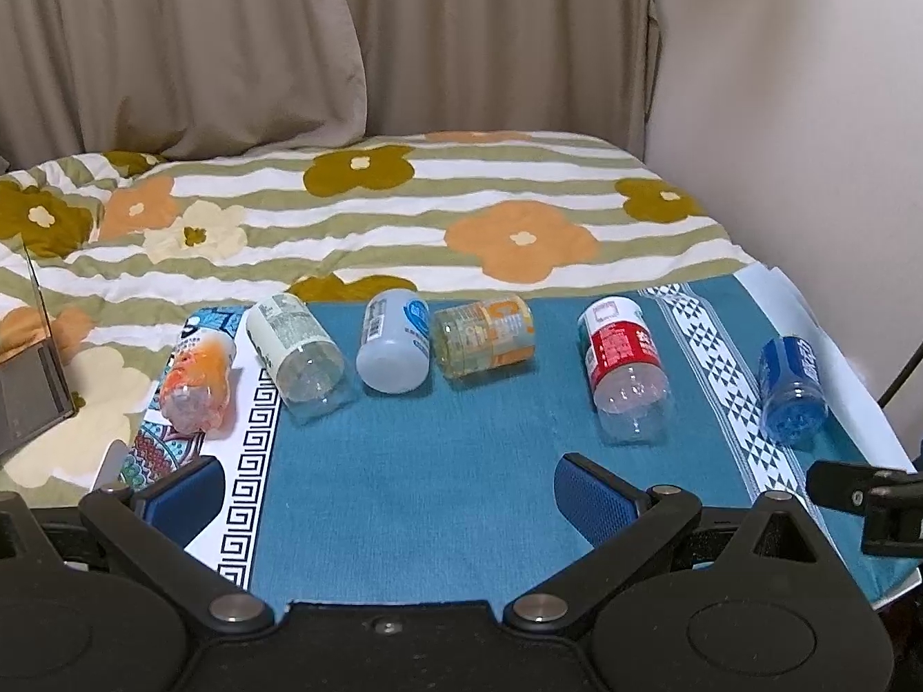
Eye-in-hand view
1. Which one is farther, camera-wise: the flowered quilt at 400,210 or the orange cup at 196,379?
The flowered quilt
2. Say the depth of the yellow-label cup at 486,337. Use centimeters. A rough figure will do.
42 cm
3. What is the depth value of the laptop? Use centimeters. A rough figure will do.
71 cm
4. how wide is the pale green-label cup at 300,354, more than 2.6 cm? Answer yes or no.
Yes
5. gripper aperture needed for the grey-blue cup at 393,341? Use centimeters. A rough figure will do.
6 cm
6. What depth does the camera see the pale green-label cup at 300,354 at? Use centimeters. A rough figure will do.
41 cm
